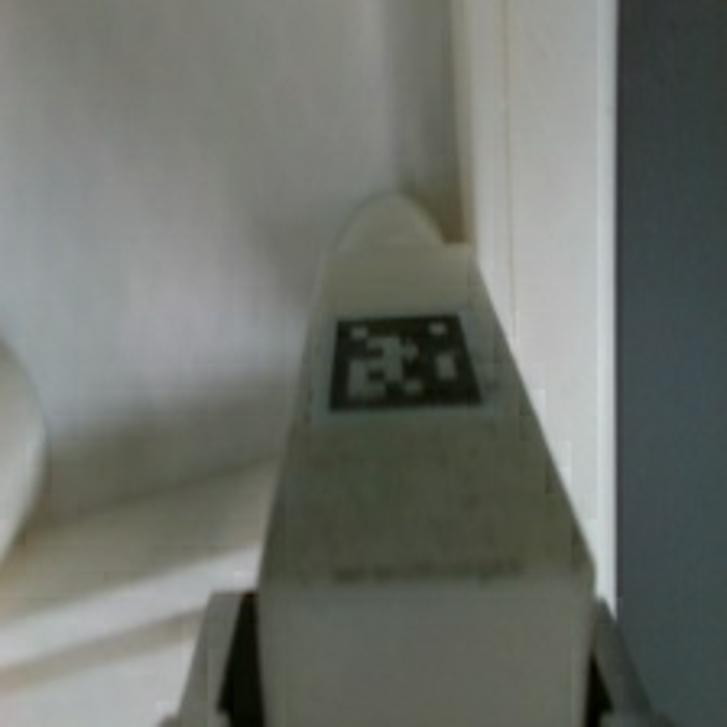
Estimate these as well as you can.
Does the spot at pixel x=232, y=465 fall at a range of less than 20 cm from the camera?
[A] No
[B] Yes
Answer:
[B] Yes
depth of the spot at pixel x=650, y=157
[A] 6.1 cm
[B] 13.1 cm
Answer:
[B] 13.1 cm
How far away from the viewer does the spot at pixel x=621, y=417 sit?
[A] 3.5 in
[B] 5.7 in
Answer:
[B] 5.7 in
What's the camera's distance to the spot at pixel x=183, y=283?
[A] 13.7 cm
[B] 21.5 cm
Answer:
[A] 13.7 cm
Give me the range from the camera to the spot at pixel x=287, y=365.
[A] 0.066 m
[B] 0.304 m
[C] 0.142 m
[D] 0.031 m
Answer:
[C] 0.142 m
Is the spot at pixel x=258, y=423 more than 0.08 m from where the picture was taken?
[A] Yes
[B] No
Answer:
[A] Yes
